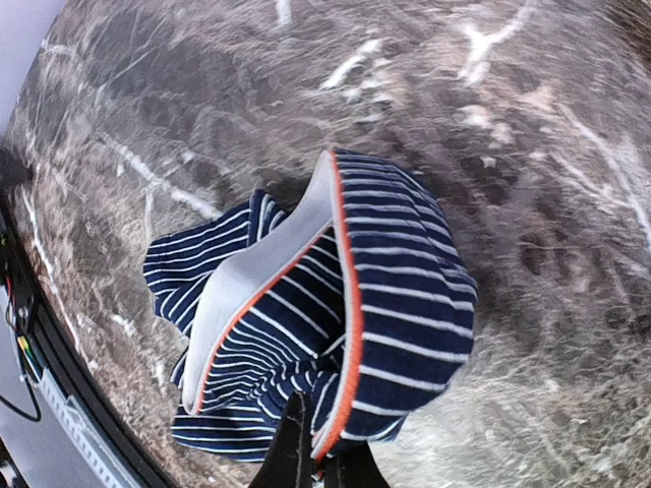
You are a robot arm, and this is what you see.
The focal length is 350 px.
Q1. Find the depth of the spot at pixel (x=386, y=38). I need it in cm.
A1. 16.0 centimeters

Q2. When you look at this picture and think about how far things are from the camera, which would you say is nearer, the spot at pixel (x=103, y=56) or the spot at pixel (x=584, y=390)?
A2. the spot at pixel (x=584, y=390)

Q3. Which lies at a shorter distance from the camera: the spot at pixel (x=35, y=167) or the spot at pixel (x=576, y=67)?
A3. the spot at pixel (x=576, y=67)

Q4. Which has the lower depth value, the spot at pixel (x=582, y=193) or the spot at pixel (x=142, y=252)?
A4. the spot at pixel (x=582, y=193)

